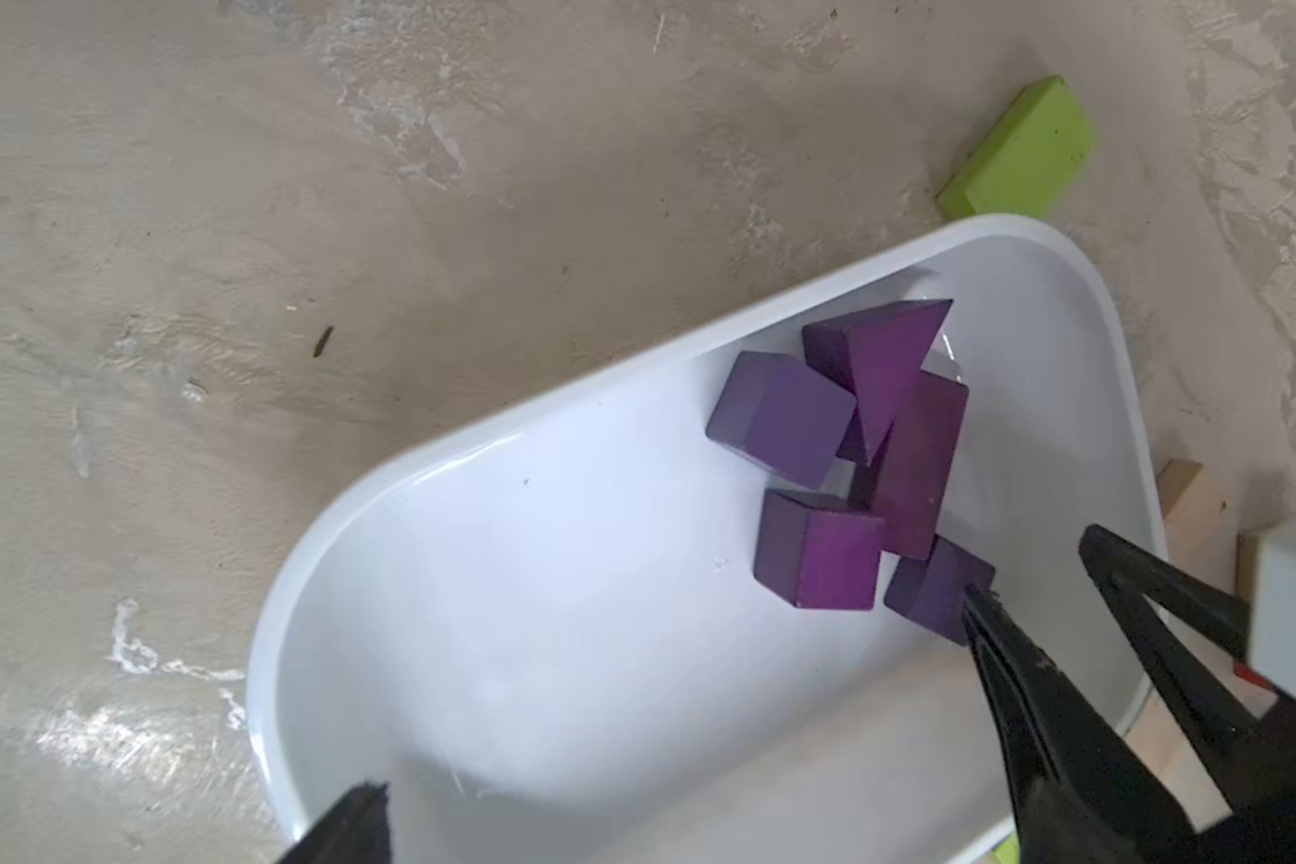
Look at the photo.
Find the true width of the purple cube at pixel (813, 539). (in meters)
0.038
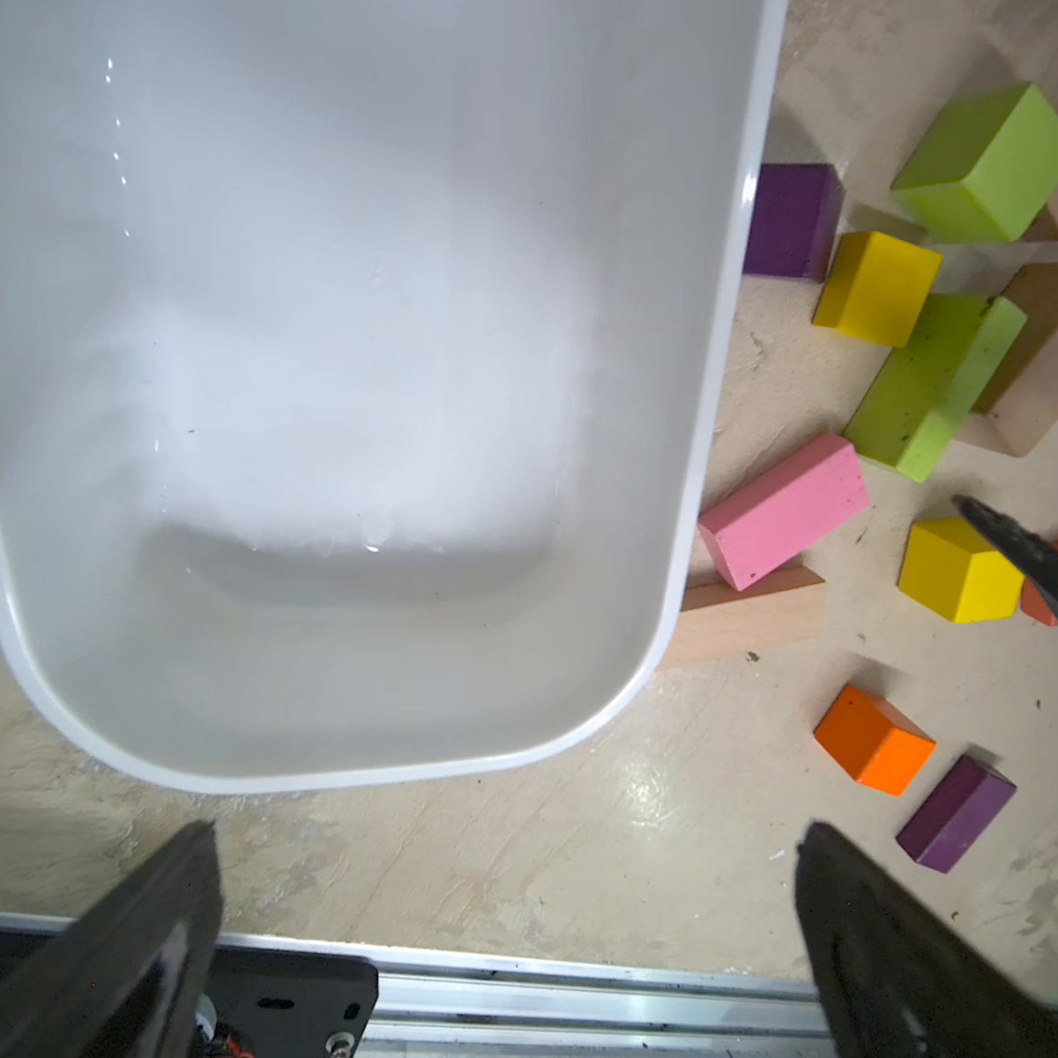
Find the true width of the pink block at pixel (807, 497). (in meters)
0.032
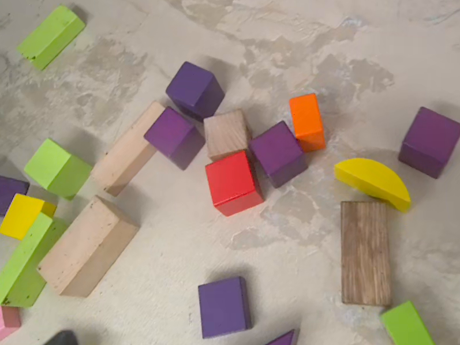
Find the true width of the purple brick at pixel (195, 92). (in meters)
0.041
